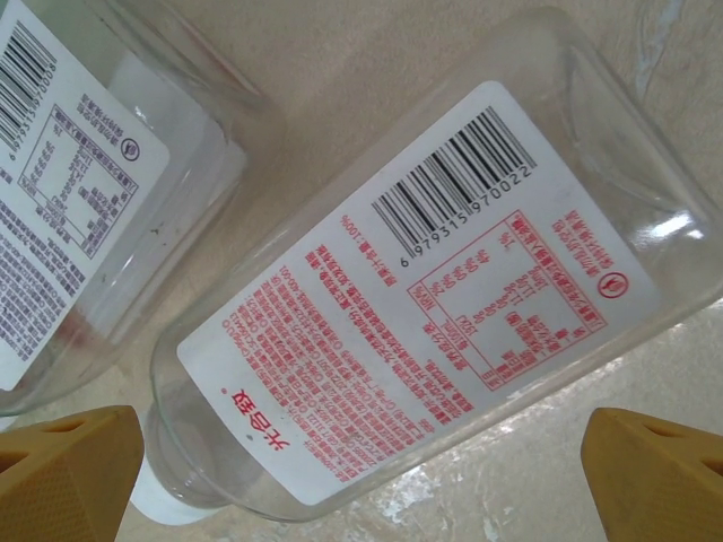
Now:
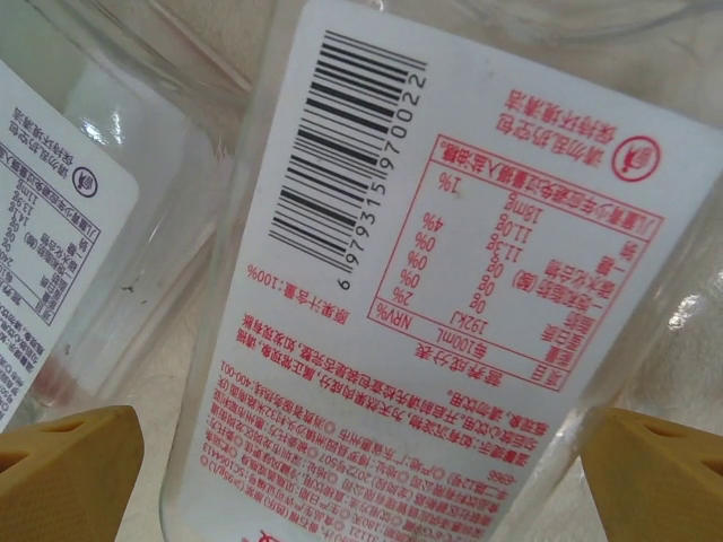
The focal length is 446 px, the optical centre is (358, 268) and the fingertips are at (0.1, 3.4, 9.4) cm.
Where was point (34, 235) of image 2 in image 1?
[86, 188]
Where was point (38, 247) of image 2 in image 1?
[89, 198]
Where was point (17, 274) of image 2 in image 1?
[69, 219]
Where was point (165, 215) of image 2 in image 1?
[186, 178]
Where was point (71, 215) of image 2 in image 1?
[117, 173]
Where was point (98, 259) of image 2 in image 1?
[134, 207]
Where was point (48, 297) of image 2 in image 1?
[92, 237]
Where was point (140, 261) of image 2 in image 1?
[165, 211]
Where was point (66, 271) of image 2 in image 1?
[108, 216]
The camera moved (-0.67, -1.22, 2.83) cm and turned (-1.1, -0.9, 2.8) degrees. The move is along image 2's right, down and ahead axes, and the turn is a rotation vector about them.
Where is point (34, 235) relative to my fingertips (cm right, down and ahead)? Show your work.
In image 1: (86, 188)
Lens distortion: small
Without the rotation = (86, 188) rotated by (1.1, 0.9, -2.8) degrees = (91, 193)
Shift in x = 91 − 34 = 57 px
Pixels from centre = 91 − 358 = -267 px
Depth = (focal length × move right − pixels from centre × move ahead) / shift = (446 × (-0.67) − (-267) × 2.83) / 57 = (-298.82 − (-755.61)) / 57 = 456.79 / 57 = 8.0 cm
Right of the camera = (x − centre x) × depth / focal length = (34 − 358) × 8.0 / 446 = -5.8 cm
Down from the camera = (y − centre y) × depth / focal length = (235 − 268) × 8.0 / 446 = -0.6 cm
Offset = (right, down, depth) − fingertips = (-5.8, -0.6, 8.0) − (0.1, 3.4, 9.4) = (-5.9, -4.0, -1.4) cm
Would closing now pinch that exact spot? no
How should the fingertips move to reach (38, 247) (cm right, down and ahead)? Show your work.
In image 1: (89, 198)
Lens distortion: small
Without the rotation = (89, 198) rotated by (1.1, 0.9, -2.8) degrees = (94, 203)
Shift in x = 94 − 38 = 56 px
Pixels from centre = 94 − 358 = -264 px
Depth = (focal length × move right − pixels from centre × move ahead) / shift = (446 × (-0.67) − (-264) × 2.83) / 56 = (-298.82 − (-747.12)) / 56 = 448.3 / 56 = 8.0 cm
Right of the camera = (x − centre x) × depth / focal length = (38 − 358) × 8.0 / 446 = -5.7 cm
Down from the camera = (y − centre y) × depth / focal length = (247 − 268) × 8.0 / 446 = -0.4 cm
Offset = (right, down, depth) − fingertips = (-5.7, -0.4, 8.0) − (0.1, 3.4, 9.4) = (-5.8, -3.8, -1.4) cm
Would closing now pinch that exact spot? no
